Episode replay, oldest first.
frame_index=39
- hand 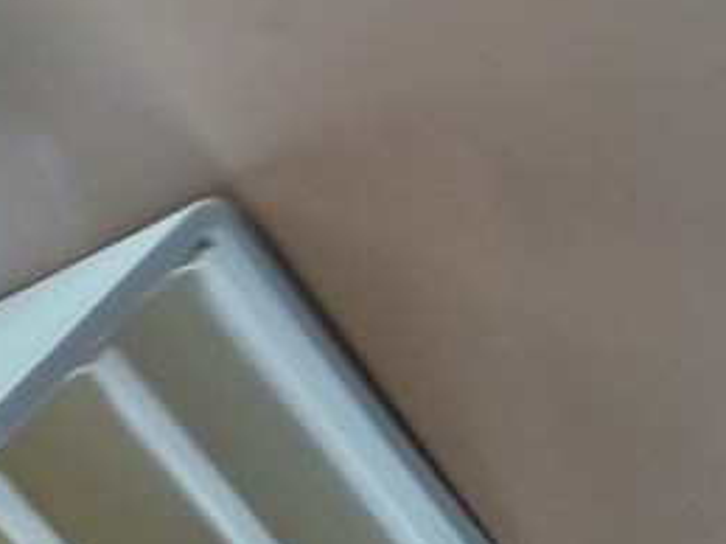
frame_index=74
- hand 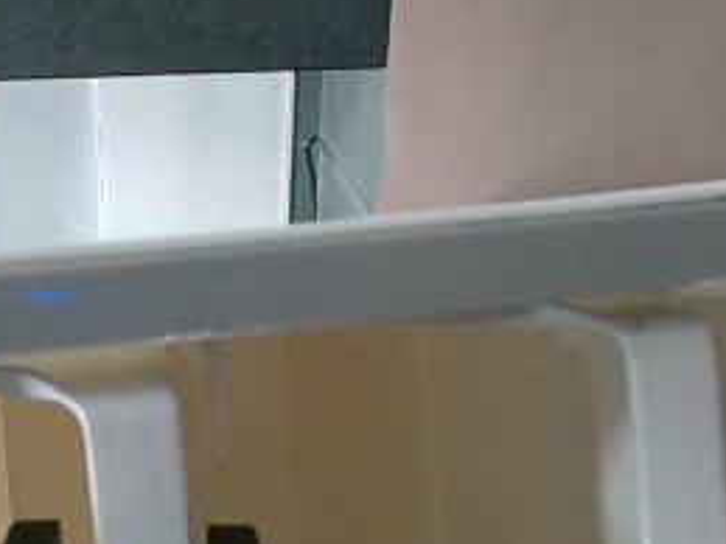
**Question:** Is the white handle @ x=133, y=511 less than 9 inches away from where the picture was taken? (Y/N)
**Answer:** Y

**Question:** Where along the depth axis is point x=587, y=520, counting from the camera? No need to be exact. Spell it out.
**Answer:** seven inches

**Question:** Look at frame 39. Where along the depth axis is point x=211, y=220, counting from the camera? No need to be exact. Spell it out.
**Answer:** eighteen inches

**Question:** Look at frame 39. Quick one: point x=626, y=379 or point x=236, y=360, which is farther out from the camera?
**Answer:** point x=236, y=360

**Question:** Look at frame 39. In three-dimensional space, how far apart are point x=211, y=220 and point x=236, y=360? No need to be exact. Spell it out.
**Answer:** three inches

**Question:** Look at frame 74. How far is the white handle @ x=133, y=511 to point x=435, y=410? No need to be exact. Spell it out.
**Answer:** seven inches

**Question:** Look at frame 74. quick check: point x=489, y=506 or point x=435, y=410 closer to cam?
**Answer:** point x=489, y=506

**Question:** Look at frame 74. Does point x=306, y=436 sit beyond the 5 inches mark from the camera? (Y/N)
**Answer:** Y

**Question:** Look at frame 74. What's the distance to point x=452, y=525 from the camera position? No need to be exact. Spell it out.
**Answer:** ten inches

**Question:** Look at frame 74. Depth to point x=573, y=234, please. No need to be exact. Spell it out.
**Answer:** five inches

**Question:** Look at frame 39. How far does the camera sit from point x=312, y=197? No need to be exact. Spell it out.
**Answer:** seventeen inches

